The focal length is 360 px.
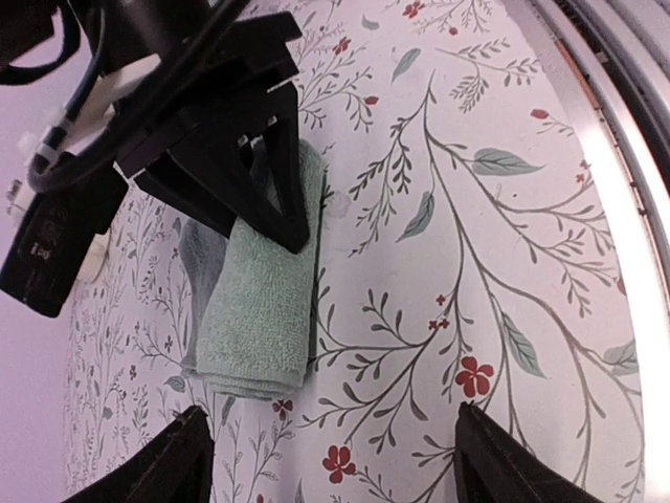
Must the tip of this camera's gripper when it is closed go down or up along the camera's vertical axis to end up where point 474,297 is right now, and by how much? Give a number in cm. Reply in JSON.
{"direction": "up", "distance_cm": 3.1}

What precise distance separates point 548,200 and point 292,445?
0.557 ft

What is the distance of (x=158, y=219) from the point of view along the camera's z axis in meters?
0.351

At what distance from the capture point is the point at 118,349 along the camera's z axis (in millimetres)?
332

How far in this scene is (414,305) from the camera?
0.153 metres

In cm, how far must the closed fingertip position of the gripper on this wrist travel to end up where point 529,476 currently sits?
5.6

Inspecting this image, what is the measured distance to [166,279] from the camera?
29.9cm

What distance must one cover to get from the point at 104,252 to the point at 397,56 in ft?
1.490

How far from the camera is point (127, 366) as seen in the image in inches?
12.18

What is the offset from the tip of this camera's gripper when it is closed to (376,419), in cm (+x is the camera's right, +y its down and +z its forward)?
(1.9, 2.5, 5.2)

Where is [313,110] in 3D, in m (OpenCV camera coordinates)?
(-0.013, -0.096, 0.240)

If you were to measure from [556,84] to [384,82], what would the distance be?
10.6 centimetres

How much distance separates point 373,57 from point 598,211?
176 mm

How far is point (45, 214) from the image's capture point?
80 millimetres

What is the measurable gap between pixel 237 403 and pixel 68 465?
0.479 metres

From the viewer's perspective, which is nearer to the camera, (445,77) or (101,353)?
(445,77)

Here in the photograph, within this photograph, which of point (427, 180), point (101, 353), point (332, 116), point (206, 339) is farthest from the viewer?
point (101, 353)

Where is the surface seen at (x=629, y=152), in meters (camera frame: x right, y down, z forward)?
(0.123, -0.039, 0.109)

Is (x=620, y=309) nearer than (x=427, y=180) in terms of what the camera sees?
Yes

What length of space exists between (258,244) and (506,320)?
0.112 meters

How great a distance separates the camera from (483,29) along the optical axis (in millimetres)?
172

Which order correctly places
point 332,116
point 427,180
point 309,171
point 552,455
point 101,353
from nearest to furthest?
1. point 552,455
2. point 427,180
3. point 309,171
4. point 332,116
5. point 101,353

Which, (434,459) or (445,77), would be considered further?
(445,77)

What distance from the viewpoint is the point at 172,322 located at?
0.273 meters

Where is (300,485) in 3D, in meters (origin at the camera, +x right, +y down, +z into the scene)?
(-0.016, 0.124, 0.156)

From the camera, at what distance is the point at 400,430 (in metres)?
0.137

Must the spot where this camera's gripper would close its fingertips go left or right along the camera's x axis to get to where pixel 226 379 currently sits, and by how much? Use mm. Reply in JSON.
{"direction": "left", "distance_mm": 45}
